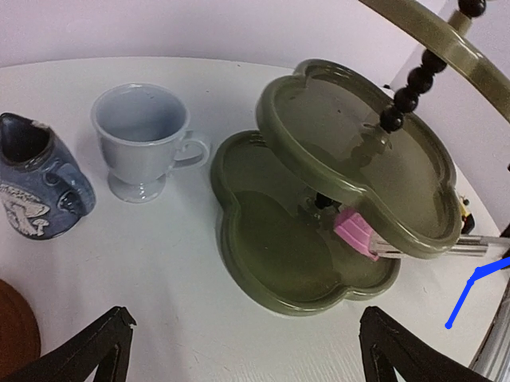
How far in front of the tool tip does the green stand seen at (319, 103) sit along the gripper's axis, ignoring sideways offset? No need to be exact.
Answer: 194mm
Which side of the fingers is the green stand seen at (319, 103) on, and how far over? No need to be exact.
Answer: Right by 68mm
